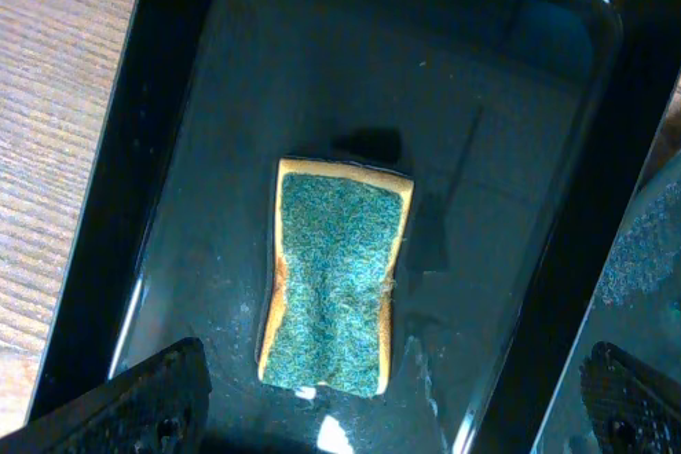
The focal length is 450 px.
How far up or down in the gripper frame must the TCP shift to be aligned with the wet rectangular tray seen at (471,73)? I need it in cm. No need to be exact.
up 4 cm
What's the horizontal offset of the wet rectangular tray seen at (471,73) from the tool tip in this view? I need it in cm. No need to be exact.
right 3 cm
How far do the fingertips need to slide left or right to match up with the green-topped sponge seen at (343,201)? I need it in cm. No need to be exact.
left 2 cm
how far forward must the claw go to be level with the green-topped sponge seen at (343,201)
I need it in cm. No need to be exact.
~8 cm
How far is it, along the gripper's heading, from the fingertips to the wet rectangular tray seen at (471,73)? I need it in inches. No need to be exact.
~5 in
